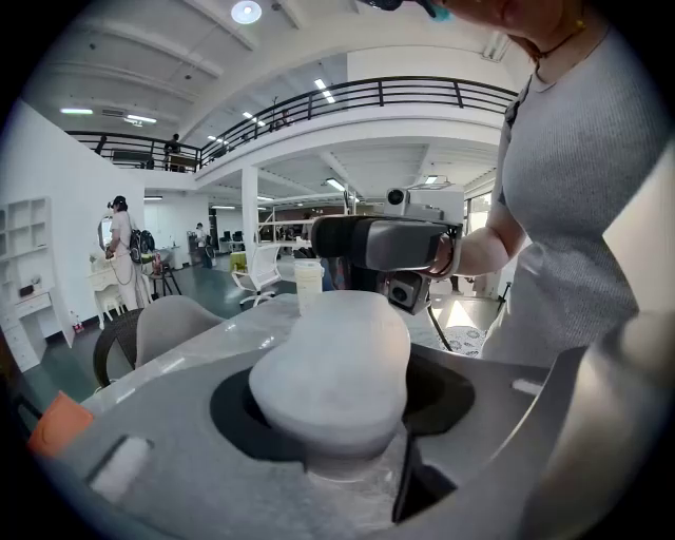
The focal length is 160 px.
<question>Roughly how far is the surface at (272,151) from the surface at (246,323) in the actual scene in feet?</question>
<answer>Around 10.5 feet.</answer>
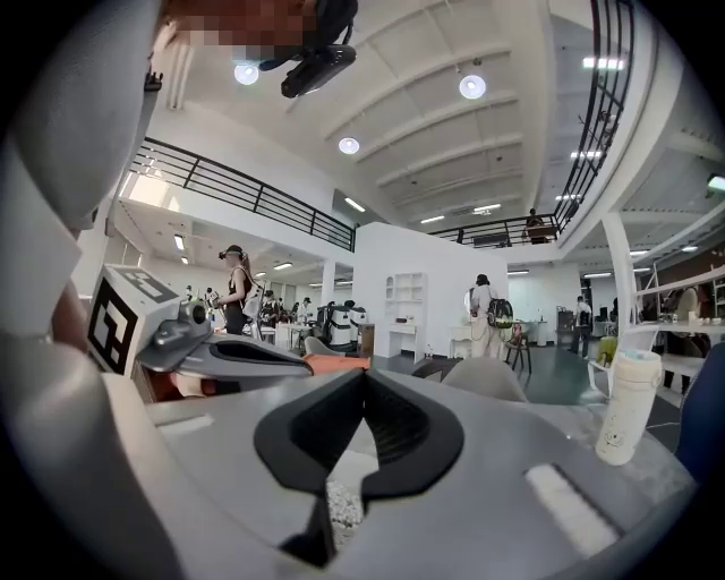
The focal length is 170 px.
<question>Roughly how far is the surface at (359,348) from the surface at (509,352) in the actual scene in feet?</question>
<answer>Around 10.0 feet.</answer>
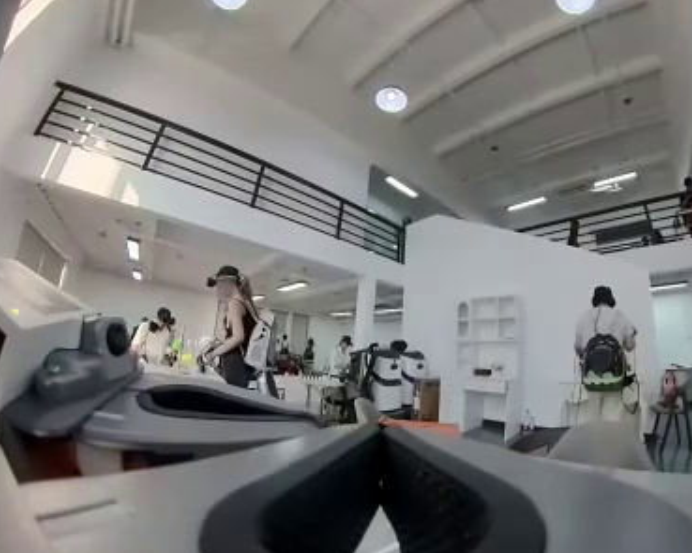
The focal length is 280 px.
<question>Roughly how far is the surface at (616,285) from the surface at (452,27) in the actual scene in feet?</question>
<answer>Around 16.0 feet.</answer>
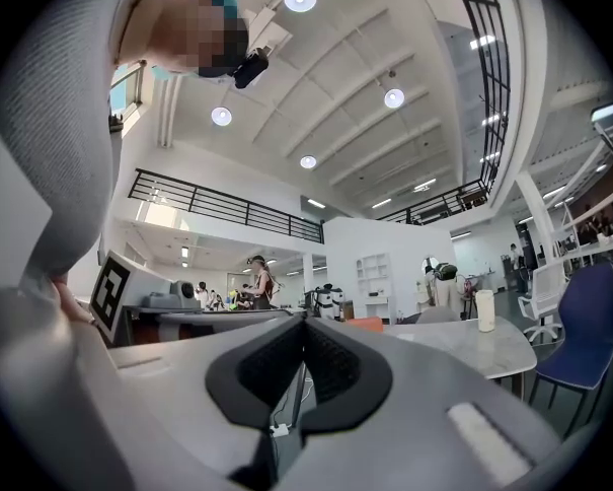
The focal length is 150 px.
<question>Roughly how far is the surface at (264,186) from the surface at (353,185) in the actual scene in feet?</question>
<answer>Around 15.3 feet.</answer>
